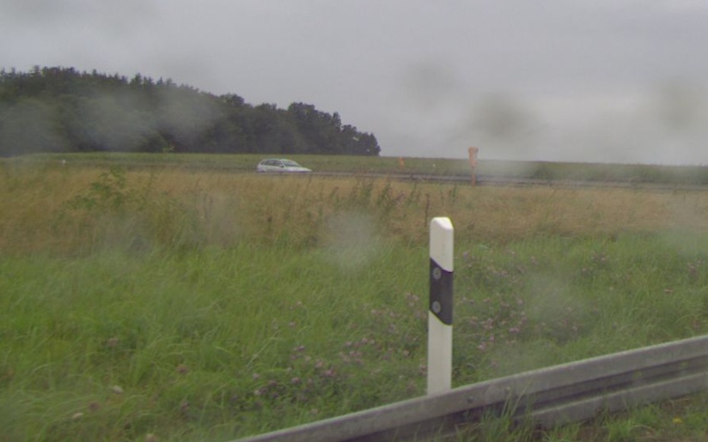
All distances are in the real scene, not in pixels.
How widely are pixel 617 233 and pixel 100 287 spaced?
23.3ft

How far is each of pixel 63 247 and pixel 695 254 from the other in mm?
7051

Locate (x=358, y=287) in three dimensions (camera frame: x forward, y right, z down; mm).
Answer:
(8053, 65, 589)

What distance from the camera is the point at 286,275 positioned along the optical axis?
27.2 feet

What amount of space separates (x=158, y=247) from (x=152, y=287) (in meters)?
3.28

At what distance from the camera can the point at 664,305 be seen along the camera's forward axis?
22.8 feet

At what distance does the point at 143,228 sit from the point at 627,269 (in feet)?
19.7

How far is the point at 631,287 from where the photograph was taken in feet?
26.2

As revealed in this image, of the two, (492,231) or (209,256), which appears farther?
(492,231)

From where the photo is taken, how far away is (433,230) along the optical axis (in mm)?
12085

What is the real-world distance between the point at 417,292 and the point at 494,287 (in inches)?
45.8

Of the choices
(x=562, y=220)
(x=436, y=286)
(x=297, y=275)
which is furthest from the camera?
(x=562, y=220)

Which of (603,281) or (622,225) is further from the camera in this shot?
(622,225)

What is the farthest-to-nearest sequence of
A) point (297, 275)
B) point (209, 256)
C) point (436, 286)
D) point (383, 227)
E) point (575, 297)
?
point (383, 227)
point (209, 256)
point (297, 275)
point (436, 286)
point (575, 297)

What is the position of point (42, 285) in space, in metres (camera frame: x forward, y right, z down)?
(7.17, -2.48, 0.48)

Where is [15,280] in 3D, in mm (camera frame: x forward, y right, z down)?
(7846, -2942, 478)

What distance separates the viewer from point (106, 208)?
1125cm

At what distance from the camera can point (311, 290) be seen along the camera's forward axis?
7.47 m

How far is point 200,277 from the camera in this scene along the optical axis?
8340 mm

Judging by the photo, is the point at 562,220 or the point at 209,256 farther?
the point at 562,220

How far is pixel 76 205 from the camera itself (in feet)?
37.1

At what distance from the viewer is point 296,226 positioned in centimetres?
1237

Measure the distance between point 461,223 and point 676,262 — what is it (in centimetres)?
397
